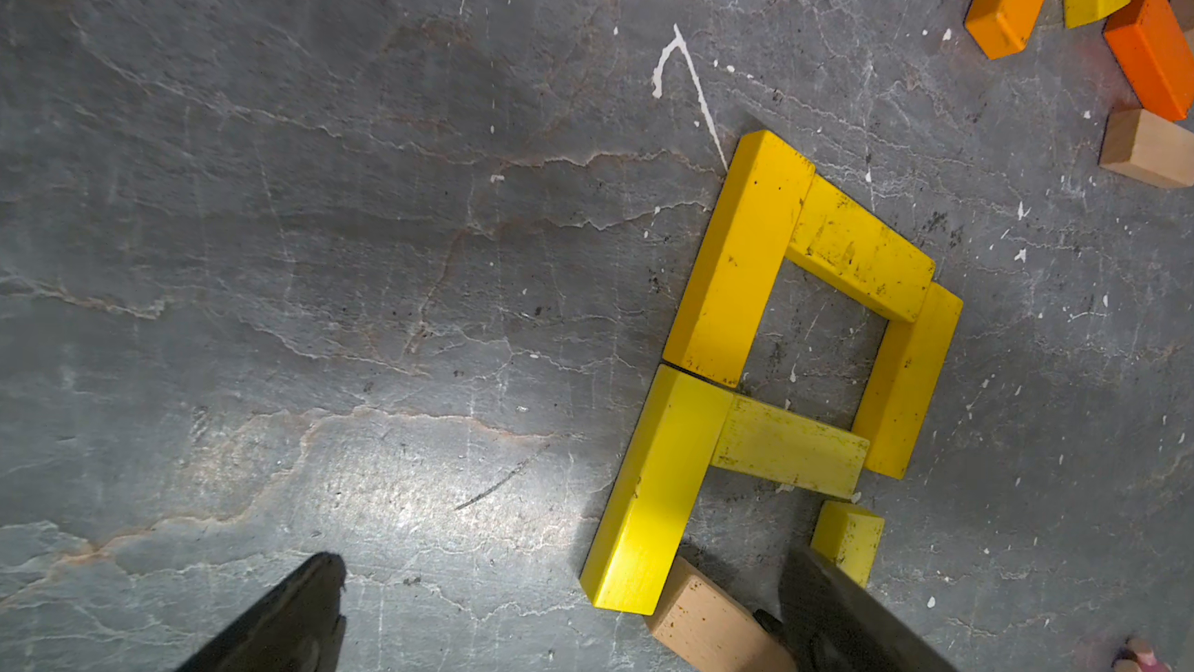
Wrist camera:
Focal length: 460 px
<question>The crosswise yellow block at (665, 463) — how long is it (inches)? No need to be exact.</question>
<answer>4 inches, roughly.</answer>
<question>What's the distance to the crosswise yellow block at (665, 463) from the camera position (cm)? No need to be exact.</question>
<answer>It's about 18 centimetres away.</answer>
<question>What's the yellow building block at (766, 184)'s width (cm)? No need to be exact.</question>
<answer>That'd be about 3 centimetres.</answer>
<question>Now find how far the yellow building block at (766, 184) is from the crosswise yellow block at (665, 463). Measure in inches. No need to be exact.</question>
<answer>About 4 inches.</answer>
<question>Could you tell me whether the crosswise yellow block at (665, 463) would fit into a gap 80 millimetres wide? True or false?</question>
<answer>true</answer>
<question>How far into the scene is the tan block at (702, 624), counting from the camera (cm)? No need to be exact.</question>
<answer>It's about 19 centimetres away.</answer>
